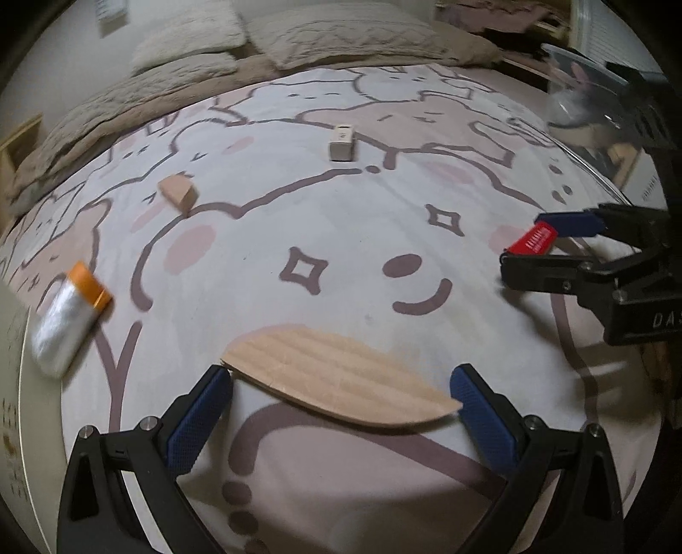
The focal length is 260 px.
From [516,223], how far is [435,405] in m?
0.15

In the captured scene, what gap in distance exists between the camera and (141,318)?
13.3 cm

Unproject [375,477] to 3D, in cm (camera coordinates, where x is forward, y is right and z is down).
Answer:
(8.3, 1.5, 7.3)

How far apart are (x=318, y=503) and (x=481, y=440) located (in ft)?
0.22

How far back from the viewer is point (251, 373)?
0.342 feet

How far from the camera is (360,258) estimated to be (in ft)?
0.48

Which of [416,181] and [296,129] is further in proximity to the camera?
[296,129]

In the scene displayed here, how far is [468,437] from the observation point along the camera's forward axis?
88 mm

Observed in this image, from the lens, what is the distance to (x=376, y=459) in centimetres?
8.8

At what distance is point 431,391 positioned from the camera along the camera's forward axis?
0.305 ft

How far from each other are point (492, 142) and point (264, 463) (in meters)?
0.38

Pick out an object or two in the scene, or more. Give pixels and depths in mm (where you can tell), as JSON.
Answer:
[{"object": "orange cap", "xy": [88, 285]}, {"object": "small wooden wedge", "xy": [179, 191], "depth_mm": 192}, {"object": "clear plastic container", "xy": [575, 85]}, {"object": "beige box", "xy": [341, 142], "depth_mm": 202}]

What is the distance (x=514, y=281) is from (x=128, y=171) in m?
0.50

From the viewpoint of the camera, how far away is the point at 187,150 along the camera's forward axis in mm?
275

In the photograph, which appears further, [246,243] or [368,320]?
[246,243]

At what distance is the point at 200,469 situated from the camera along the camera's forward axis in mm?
85

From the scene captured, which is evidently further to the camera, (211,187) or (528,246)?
(211,187)

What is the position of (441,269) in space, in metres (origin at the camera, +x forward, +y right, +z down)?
(0.139, 0.058, -0.013)
